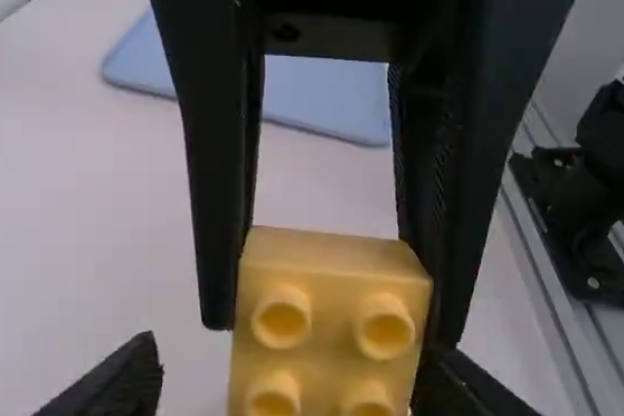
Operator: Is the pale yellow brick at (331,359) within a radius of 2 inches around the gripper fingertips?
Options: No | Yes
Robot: Yes
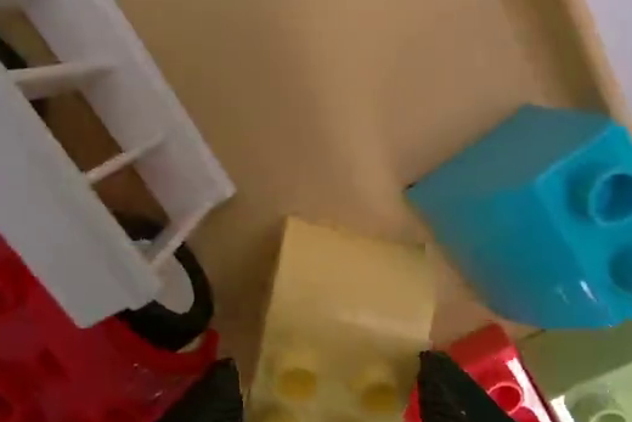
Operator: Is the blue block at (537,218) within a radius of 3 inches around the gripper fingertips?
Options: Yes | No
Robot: Yes
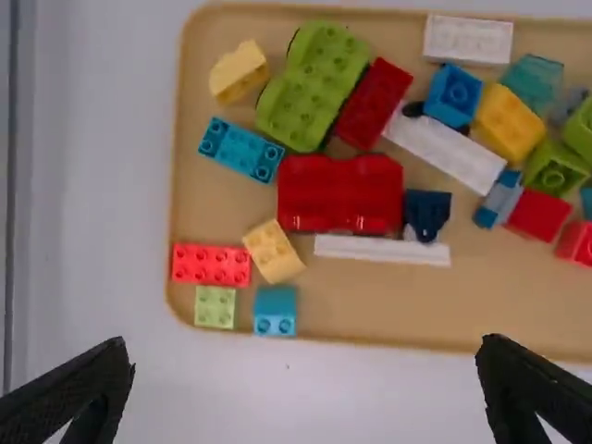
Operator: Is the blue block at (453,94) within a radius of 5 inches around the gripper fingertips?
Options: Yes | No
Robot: No
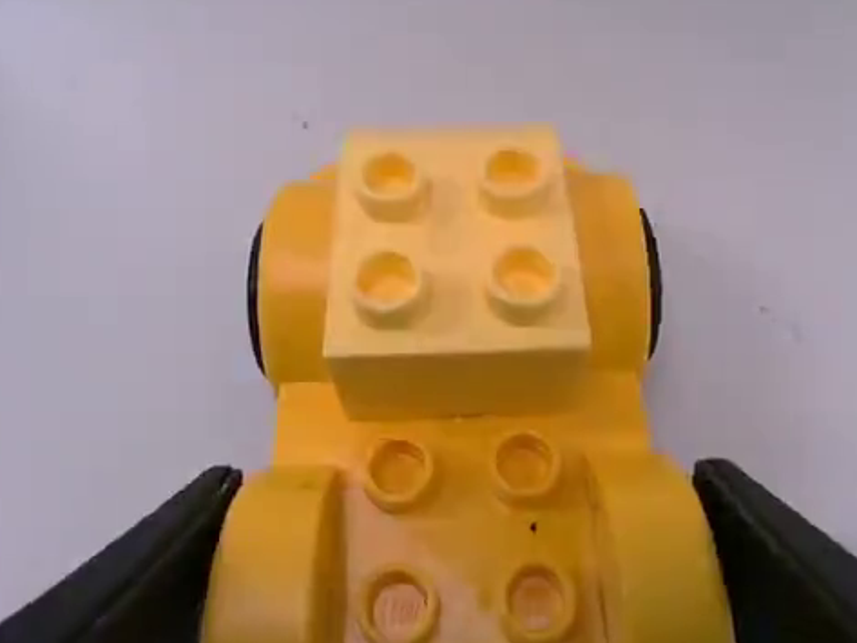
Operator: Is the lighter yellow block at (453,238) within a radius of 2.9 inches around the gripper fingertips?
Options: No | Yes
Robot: Yes
